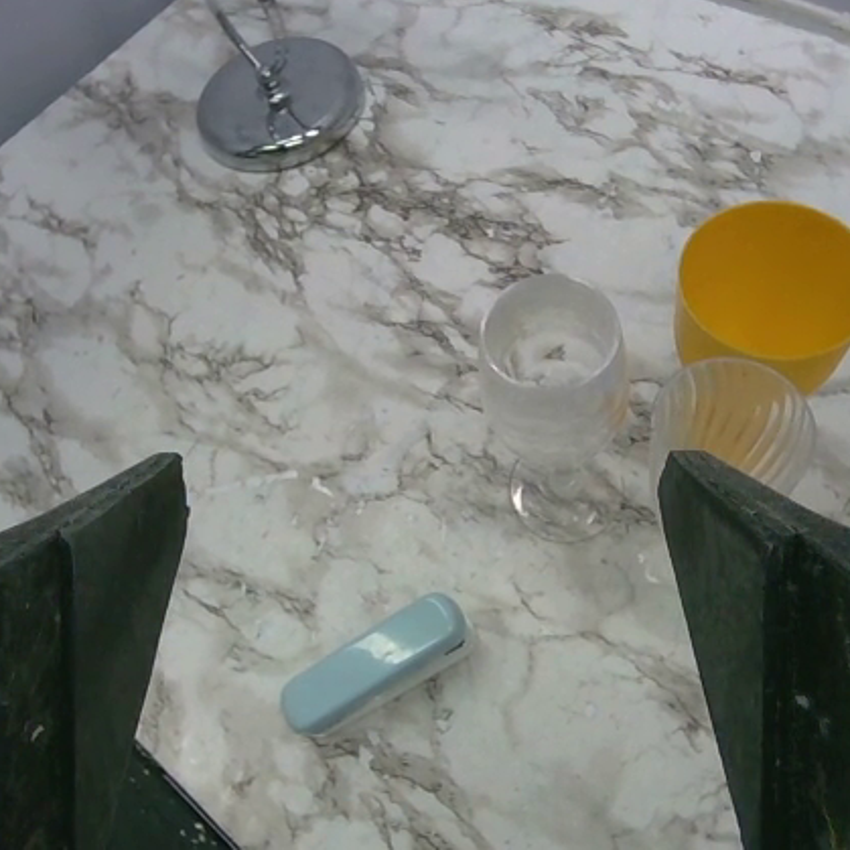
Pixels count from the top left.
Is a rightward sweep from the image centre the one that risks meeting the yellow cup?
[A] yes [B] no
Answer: [A]
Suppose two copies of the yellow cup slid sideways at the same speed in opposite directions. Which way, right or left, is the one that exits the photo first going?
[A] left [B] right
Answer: [B]
